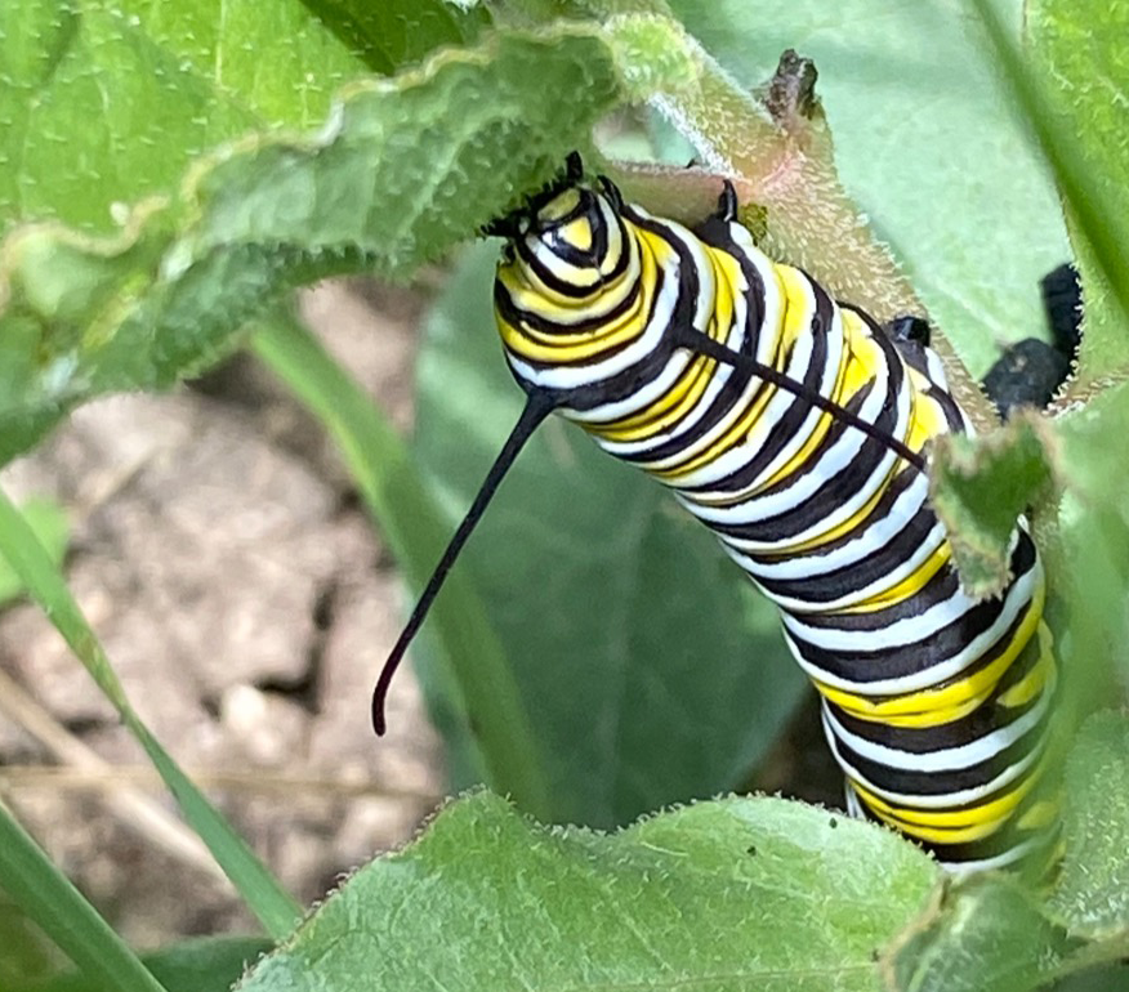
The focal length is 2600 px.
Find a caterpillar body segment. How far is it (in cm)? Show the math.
Pixel: (803, 495)
Endpoints: (566, 186), (1051, 840)
Apparent span = sqrt((1051 - 566)^2 + (840 - 186)^2) = 814 px
True span: about 3.1 cm
Depth = focal length * true span / apparent span = 2600 * 3.1 / 814 = 9.9 cm
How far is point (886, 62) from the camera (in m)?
0.115
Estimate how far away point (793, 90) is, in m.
0.092
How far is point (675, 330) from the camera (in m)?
0.094
